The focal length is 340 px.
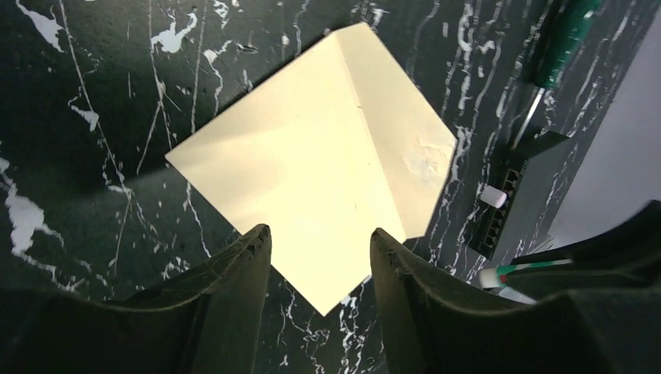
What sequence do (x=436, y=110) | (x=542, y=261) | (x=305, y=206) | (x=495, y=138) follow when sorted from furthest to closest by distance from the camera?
(x=495, y=138)
(x=542, y=261)
(x=436, y=110)
(x=305, y=206)

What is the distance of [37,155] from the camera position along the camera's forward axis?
13.4 cm

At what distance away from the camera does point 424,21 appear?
22.2cm

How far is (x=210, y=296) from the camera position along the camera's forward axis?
0.07 meters

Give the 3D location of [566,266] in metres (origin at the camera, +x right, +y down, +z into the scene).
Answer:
(0.197, 0.062, 0.271)

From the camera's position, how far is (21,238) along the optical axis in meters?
0.14

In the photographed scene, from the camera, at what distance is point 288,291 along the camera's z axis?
269 mm

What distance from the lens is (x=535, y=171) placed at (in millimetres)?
401

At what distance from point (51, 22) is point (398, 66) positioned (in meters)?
0.18

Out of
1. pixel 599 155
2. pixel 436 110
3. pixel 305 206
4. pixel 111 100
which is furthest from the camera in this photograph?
pixel 599 155

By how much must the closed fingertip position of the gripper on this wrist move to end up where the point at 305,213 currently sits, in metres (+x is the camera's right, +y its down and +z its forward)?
(-0.011, -0.002, 0.087)

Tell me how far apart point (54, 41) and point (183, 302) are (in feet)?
0.39

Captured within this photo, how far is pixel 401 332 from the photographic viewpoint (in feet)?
0.28

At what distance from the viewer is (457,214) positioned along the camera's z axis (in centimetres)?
38.7

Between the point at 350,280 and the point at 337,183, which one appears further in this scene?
the point at 350,280

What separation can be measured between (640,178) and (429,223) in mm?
460

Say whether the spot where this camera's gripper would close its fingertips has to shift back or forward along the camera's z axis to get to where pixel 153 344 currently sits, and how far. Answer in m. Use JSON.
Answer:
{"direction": "back", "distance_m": 0.098}

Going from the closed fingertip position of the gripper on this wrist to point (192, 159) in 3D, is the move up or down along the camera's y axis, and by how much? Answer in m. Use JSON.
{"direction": "up", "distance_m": 0.033}

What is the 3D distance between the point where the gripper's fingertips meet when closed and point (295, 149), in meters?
0.07

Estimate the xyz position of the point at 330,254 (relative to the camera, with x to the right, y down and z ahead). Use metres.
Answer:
(0.005, 0.052, 0.276)

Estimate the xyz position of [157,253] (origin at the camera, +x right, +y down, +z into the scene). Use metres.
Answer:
(-0.093, 0.035, 0.186)

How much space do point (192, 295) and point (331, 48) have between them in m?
0.16

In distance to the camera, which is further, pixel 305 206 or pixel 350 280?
pixel 350 280

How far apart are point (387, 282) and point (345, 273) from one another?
0.20 m

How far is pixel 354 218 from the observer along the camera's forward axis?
27.2cm

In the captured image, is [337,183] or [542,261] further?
[542,261]

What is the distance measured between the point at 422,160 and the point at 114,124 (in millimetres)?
217
